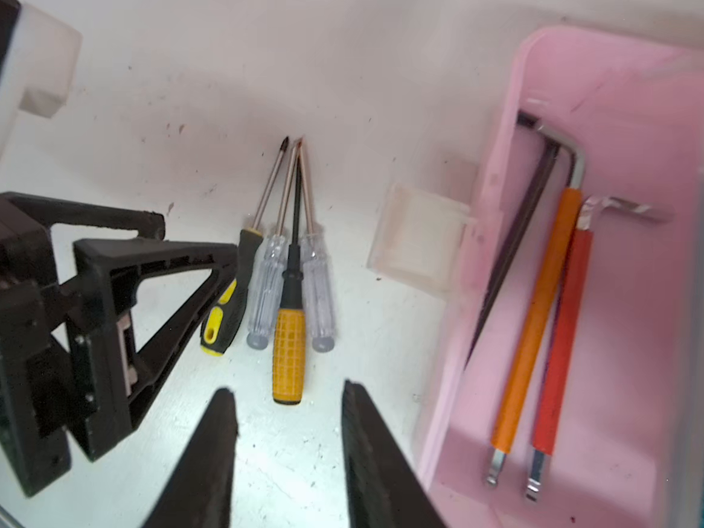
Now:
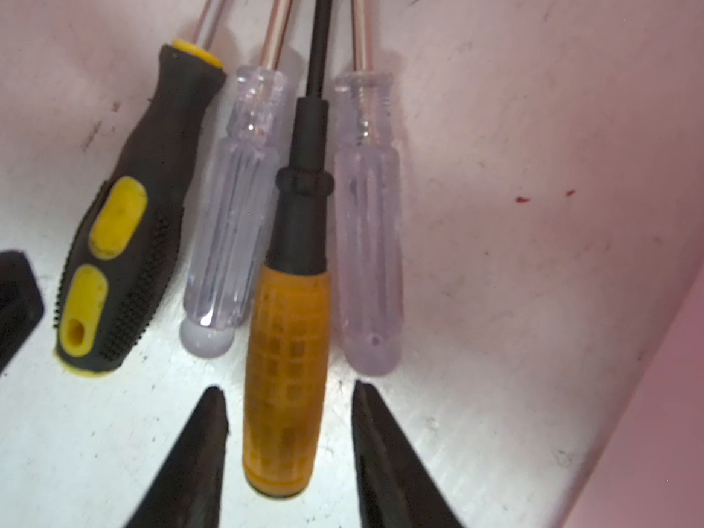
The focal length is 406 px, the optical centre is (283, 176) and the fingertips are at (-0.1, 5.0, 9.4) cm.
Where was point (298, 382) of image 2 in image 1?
[292, 349]
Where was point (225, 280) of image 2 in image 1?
[264, 317]
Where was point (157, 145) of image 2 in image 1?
[239, 264]
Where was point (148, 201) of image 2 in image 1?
[236, 284]
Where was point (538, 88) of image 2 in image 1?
[377, 236]
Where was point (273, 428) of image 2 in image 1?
[283, 371]
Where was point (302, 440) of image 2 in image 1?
[296, 377]
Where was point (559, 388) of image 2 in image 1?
[406, 363]
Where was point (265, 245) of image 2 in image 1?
[279, 302]
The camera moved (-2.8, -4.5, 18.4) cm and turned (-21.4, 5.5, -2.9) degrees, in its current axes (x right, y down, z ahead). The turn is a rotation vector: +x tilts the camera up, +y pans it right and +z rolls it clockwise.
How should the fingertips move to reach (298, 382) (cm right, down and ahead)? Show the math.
In image 1: (292, 349)
Lens distortion: small
Without the rotation = (292, 349) rotated by (21.4, -5.5, 2.9) degrees = (249, 187)
Shift in y = 187 - 382 = -195 px
Pixels from centre = 187 - 176 = 11 px
Depth = (focal length · move down - pixels from centre · move ahead) / shift = (406 · (-4.5) - 11 · 18.4) / (-195) = (-1827 - 202.4) / (-195) = -2029.4 / (-195) = 10.4 cm
Right of the camera ≈ 0.4 cm
Down from the camera ≈ 4.9 cm
From the fingertips = (right, down, depth) - fingertips = (0.4, 4.9, 10.4) - (-0.1, 5.0, 9.4) = (0.5, -0.1, 1.0) cm
Between the fingers? maybe
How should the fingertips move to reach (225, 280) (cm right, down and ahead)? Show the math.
In image 1: (264, 317)
Lens distortion: small, but non-square pixels can throw off triangulation
Depth ≈ 11.1 cm
Right of the camera = (x - centre x) · depth / focal length = (225 - 283) · 11.1 / 406 = -1.6 cm
Down from the camera = (y - centre y) · depth / focal length = (280 - 176) · 11.1 / 406 = 2.8 cm
From the fingertips = (right, down, depth) - fingertips = (-1.6, 2.8, 11.1) - (-0.1, 5.0, 9.4) = (-1.5, -2.2, 1.7) cm
Between the fingers? no
